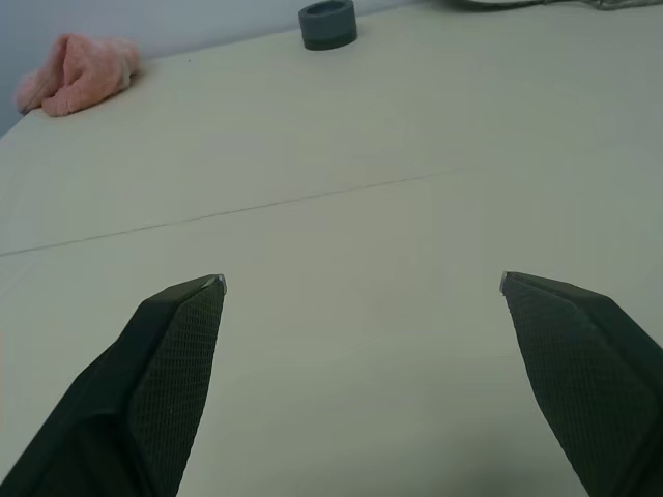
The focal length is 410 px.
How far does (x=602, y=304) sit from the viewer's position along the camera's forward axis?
0.073 metres

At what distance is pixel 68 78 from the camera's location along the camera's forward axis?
1.432 ft

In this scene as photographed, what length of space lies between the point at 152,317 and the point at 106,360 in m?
0.010

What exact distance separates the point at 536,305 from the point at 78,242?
0.266m

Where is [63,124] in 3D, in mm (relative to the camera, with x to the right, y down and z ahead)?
(-287, -133, 430)

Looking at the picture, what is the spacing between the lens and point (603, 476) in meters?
0.066

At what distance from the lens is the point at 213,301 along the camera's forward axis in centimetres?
9.6

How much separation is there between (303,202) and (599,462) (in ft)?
0.653

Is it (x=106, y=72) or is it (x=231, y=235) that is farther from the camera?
(x=106, y=72)

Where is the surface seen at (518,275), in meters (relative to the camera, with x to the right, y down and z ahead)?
(0.045, 0.007, 0.099)

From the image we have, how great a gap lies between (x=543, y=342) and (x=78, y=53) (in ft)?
1.712

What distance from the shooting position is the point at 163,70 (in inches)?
19.68

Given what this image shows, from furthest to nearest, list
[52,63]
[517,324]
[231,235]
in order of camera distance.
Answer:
[52,63], [231,235], [517,324]

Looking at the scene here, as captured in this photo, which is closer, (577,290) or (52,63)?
(577,290)

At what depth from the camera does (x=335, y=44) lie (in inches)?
18.01

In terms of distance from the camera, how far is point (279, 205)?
247 millimetres

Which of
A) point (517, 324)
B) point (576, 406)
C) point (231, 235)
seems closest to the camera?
point (576, 406)

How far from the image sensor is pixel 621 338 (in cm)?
6.5

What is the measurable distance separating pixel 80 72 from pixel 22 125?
89mm

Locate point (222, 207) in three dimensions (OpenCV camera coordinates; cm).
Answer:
(-6.9, -2.6, 25.6)

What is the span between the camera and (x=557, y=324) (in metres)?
0.078

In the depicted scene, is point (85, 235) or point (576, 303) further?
point (85, 235)

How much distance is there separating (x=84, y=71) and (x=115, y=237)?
30.2 centimetres
